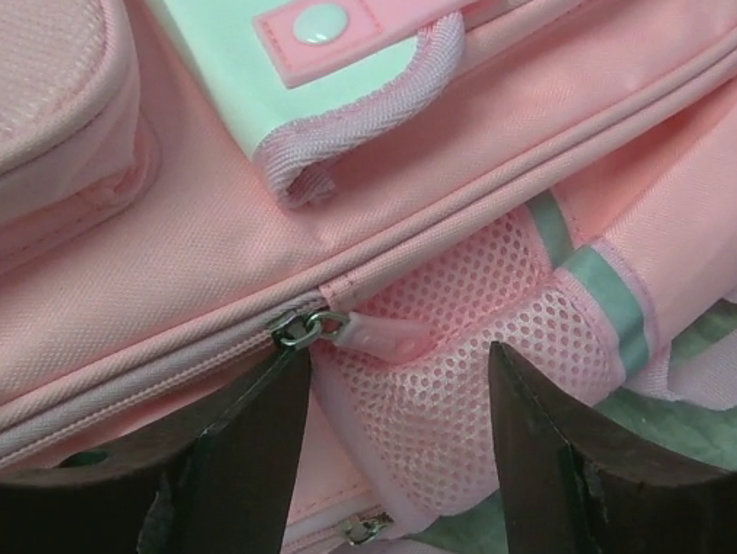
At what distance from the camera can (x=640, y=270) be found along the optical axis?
14.9 centimetres

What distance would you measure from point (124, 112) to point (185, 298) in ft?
0.14

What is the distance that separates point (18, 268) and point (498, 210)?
106 millimetres

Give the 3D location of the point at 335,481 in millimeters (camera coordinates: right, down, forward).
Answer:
(-9, 57, 159)

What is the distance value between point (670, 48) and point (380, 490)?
141mm

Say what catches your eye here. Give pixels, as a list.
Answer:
- mesh pocket (443, 303)

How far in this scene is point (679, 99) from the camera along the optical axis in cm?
14.7

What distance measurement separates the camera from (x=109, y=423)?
0.410ft

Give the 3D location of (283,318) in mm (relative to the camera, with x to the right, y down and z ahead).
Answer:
(-18, 9, 127)

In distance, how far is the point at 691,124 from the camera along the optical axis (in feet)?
0.52

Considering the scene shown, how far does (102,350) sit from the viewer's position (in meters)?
0.12

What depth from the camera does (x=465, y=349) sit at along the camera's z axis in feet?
0.48

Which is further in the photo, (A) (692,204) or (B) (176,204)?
(A) (692,204)

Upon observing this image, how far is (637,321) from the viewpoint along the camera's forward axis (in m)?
0.15

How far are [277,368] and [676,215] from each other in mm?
115

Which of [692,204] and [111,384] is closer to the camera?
[111,384]

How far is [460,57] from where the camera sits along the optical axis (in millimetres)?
131

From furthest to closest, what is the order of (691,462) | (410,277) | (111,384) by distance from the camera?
(410,277), (111,384), (691,462)
